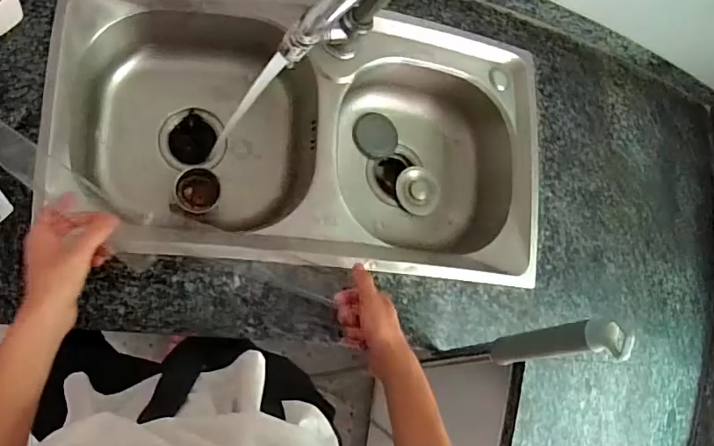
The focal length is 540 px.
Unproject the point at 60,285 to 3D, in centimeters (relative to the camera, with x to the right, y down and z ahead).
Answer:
(-27.1, 5.2, 44.5)

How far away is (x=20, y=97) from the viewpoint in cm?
61.5

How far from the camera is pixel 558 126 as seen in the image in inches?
35.30

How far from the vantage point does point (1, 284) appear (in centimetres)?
58.5

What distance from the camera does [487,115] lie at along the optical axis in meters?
0.946

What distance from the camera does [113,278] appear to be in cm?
64.1

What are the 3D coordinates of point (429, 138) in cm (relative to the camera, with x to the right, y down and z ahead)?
(13.4, -15.4, 97.1)

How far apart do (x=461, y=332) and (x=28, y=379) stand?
0.605m

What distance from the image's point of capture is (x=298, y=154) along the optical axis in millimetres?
871

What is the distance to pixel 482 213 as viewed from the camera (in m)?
0.960

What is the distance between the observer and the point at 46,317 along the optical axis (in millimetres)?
429

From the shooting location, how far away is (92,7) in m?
0.656

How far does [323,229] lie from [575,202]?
45.8cm

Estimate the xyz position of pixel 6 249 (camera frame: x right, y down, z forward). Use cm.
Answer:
(-44.5, 1.8, 59.3)
